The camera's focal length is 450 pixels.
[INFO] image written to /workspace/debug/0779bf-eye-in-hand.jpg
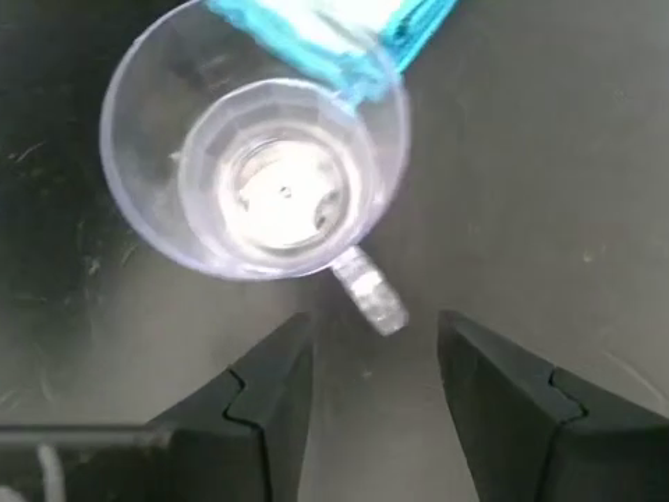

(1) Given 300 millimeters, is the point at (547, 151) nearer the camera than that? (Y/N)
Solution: Y
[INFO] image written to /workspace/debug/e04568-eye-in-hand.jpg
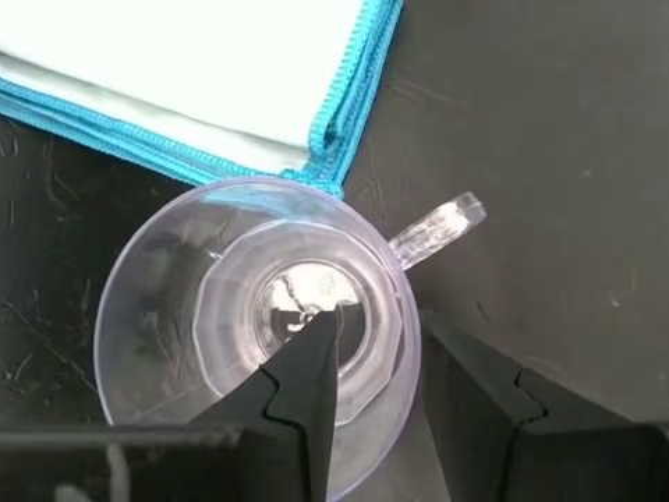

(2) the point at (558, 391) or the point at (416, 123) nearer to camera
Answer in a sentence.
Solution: The point at (558, 391) is nearer the lens.
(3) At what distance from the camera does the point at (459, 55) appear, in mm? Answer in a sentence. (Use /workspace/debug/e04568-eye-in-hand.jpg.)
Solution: Its depth is about 181 millimeters.
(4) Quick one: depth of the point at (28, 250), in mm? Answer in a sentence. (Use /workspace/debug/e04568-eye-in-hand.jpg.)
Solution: It's about 199 millimeters away.
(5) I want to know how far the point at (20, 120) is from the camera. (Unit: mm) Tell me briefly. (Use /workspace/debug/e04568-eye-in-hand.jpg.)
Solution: 195 millimeters, roughly.
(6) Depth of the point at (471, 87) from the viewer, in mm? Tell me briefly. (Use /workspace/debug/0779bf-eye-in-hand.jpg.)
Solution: About 197 millimeters.
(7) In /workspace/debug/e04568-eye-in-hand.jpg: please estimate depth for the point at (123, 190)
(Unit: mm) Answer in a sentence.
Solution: The point at (123, 190) sits about 195 millimeters away.
